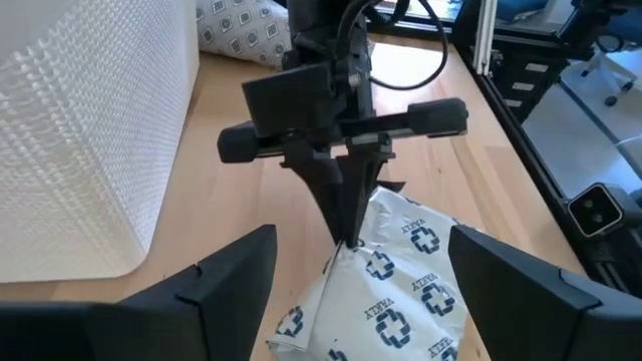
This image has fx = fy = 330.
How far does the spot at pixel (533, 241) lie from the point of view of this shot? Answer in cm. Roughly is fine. Estimated at 35 cm.
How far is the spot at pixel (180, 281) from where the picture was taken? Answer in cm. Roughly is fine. About 7 cm.
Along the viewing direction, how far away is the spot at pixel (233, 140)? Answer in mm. Estimated at 258 mm.
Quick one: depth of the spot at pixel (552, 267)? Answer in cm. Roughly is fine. It's roughly 7 cm from the lens.
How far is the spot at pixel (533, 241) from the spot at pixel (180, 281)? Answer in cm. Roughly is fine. They're about 38 cm apart.
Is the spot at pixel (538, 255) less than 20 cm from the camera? No.
